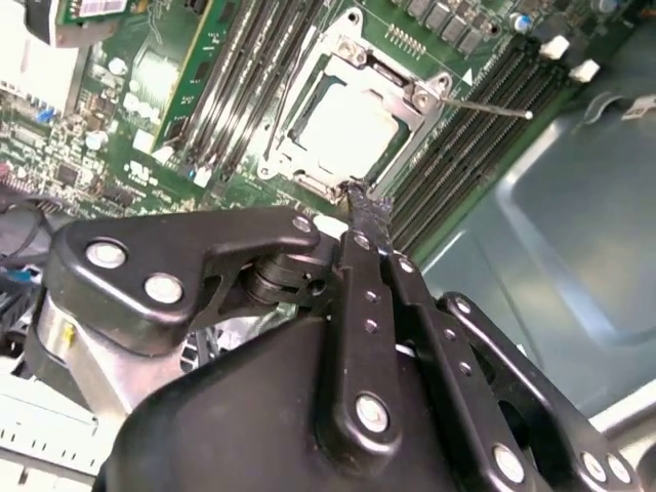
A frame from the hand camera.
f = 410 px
**Looking at this photo, what's the depth of pixel (431, 368)? Reply in plain English.**
From the viewpoint of this photo, pixel (431, 368) is 8.4 cm away.

**What is the depth separation between pixel (396, 464) and pixel (326, 312), the farther of the two? Reply in plain English.**
The front-to-back separation from pixel (396, 464) back to pixel (326, 312) is 3.6 cm.

**Find the depth of pixel (101, 114). Reply in plain English.**
Pixel (101, 114) lies at roughly 22.5 cm from the camera.

**how much further back is pixel (473, 223) compared to pixel (215, 296)
Reply in plain English.**
The distance from the camera to pixel (473, 223) exceeds that to pixel (215, 296) by 14.6 cm.

**Judging from the image, how far is pixel (326, 312) from pixel (215, 296)? Reply in plain English.**
Pixel (215, 296) lies at a distance from pixel (326, 312) of about 2.7 cm.

**Depth of pixel (470, 83) from the viewer? Reply in plain English.**
From the viewpoint of this photo, pixel (470, 83) is 21.0 cm away.

**Find the distance between pixel (470, 83) and pixel (101, 114). Reply in plain English.**
The real-world distance between pixel (470, 83) and pixel (101, 114) is approximately 20.1 cm.

